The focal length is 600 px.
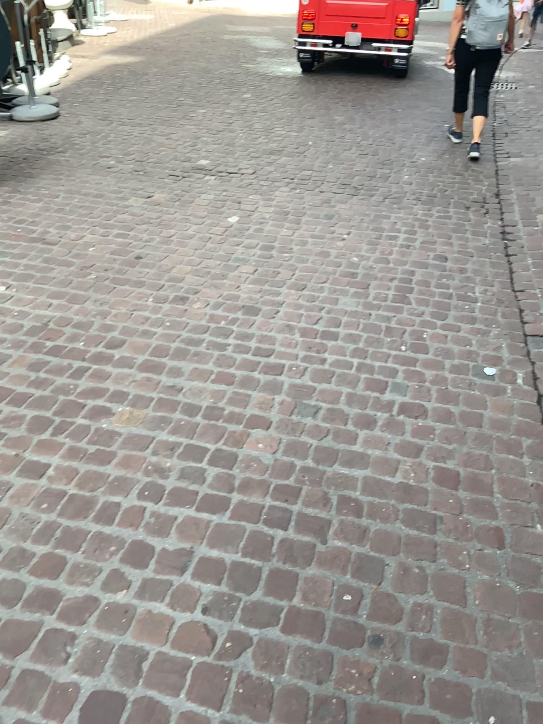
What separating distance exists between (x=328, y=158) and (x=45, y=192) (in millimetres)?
2239

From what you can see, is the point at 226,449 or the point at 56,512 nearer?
the point at 56,512

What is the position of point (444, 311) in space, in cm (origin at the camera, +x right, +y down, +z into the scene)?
(84, -21, 290)

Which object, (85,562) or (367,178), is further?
(367,178)

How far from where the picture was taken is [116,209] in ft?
13.2

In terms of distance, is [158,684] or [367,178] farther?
[367,178]

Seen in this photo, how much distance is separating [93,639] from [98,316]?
167 centimetres

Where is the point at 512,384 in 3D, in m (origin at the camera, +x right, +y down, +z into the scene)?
(0.97, 0.12, 2.40)

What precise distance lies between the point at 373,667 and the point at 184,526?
672 mm

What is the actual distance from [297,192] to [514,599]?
130 inches

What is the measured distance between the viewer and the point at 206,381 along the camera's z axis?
243 centimetres

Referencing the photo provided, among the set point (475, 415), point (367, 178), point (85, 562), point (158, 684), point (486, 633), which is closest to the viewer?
point (158, 684)

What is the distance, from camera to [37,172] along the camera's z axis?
465 centimetres

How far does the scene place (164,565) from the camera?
1.69 m

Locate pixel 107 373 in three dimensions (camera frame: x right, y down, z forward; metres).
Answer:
(-0.67, 0.08, 2.48)

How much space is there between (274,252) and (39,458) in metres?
1.89

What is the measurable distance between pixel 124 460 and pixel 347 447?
2.54 ft

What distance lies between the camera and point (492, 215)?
4012mm

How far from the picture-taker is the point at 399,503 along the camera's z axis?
1883mm

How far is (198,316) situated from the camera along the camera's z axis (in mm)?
2861

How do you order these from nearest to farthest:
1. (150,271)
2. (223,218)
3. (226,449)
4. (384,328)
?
(226,449) < (384,328) < (150,271) < (223,218)

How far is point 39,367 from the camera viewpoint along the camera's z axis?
252 centimetres

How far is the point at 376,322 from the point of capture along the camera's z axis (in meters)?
2.81
